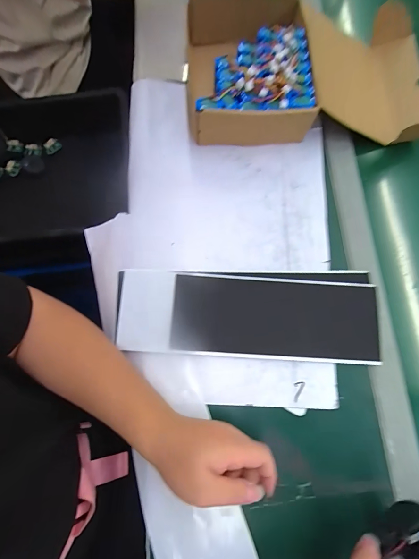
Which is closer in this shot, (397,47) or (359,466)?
(359,466)

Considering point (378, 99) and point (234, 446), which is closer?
point (234, 446)

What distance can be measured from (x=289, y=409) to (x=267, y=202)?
0.286 m

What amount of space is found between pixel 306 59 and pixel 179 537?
2.084ft

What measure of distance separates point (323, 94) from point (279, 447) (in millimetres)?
469

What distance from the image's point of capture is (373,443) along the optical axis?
0.347m

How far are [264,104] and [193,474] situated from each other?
44.3 cm

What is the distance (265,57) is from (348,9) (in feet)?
7.154

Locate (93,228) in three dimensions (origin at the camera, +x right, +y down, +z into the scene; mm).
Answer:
(-177, -77, 429)

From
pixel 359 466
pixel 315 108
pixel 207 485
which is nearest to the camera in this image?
pixel 207 485

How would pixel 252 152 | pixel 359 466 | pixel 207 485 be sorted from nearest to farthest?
pixel 207 485 → pixel 359 466 → pixel 252 152

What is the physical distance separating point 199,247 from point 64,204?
1.145 feet

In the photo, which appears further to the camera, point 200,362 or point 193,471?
point 200,362

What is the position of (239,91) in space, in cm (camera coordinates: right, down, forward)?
(4.0, -24.8, 37.3)

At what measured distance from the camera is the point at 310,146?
17.65 inches

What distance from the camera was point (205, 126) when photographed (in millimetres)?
391

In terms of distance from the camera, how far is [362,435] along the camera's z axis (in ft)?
1.147

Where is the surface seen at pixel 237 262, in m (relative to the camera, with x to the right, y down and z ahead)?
(0.039, -0.023, 0.394)

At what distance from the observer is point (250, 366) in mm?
365

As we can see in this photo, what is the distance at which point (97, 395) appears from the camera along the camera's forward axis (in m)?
0.302

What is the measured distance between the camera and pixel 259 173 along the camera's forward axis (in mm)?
431

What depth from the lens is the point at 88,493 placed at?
1.125ft

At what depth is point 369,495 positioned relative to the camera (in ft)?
1.124
